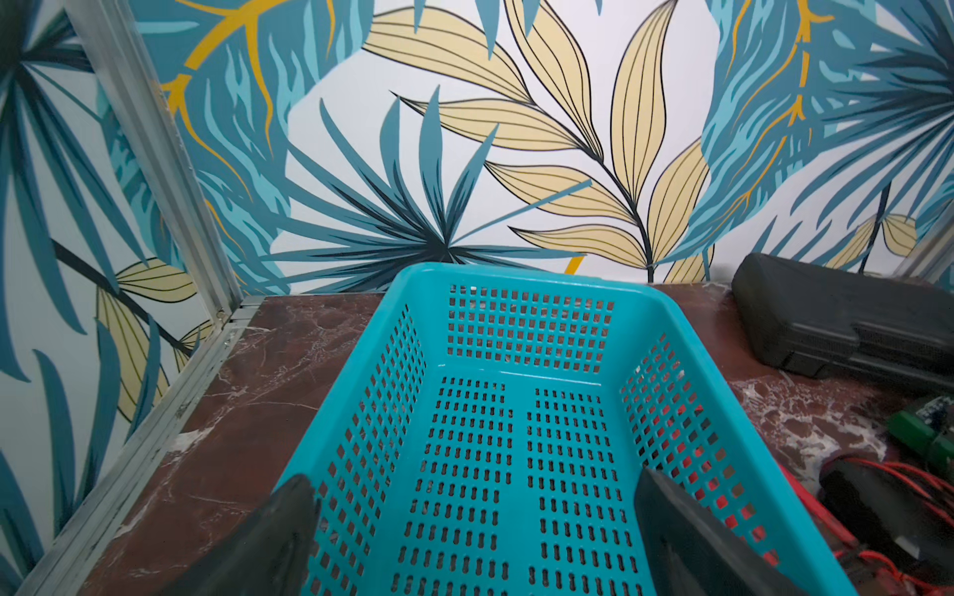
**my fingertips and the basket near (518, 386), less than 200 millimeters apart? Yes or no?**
no

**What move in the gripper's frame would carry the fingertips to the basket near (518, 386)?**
right 45 millimeters / down 149 millimeters / forward 211 millimeters

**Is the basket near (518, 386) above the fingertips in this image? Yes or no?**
yes

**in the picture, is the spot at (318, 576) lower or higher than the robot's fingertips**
lower

